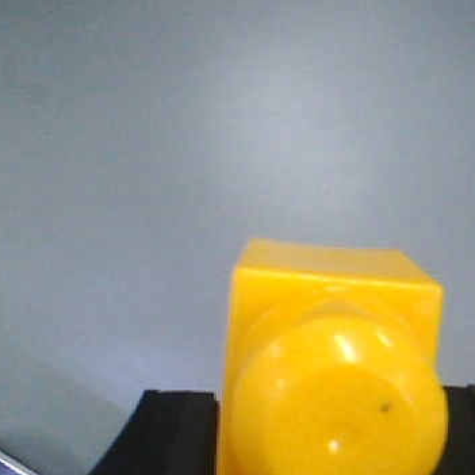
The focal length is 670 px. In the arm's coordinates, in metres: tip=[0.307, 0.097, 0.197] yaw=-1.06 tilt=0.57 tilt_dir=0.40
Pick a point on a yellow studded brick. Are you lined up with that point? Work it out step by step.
Yellow studded brick: pixel (333, 349)
Going straight down, the gripper lands at: (311, 428)
Offset right in the picture ≈ 0.000 m
Offset up in the picture ≈ 0.013 m
Picture right, in the arm's axes = (cos(yaw), sin(yaw)) = (cos(-1.06), sin(-1.06)) = (0.489, -0.872)
Picture up, in the arm's axes = (-sin(yaw), cos(yaw)) = (0.872, 0.489)
Move = offset right · picture right + offset up · picture up = 0.000 · (0.489, -0.872) + 0.013 · (0.872, 0.489) = (0.011, 0.006) m
Target = tip + move = (0.307, 0.097) + (0.011, 0.006) = (0.318, 0.103) m
Length of the move = √(0.011² + 0.006²) = 0.013 m
Lined up (within 0.02 m)? 0.013 < 0.02, so yes
